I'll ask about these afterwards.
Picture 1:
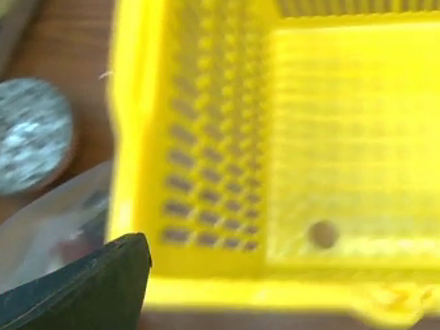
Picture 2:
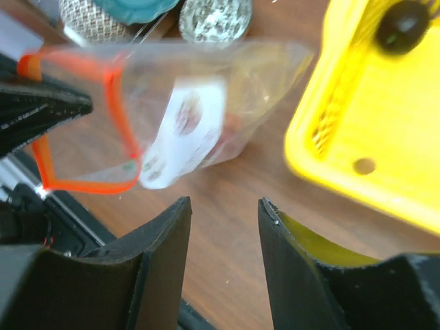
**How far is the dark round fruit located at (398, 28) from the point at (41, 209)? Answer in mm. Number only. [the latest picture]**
649

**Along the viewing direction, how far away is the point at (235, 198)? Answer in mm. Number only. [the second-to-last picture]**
414

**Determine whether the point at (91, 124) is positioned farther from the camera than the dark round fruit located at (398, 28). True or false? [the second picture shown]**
true

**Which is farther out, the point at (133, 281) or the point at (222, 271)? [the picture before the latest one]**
point at (222, 271)

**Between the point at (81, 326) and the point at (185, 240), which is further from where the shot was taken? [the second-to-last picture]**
point at (185, 240)

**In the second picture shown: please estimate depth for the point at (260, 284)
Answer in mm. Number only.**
410

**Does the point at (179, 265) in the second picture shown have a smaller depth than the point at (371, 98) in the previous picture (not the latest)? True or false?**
true

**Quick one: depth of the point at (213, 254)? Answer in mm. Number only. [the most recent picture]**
431

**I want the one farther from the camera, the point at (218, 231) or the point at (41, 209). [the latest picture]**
point at (41, 209)

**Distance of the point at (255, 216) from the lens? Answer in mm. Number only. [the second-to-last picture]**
456

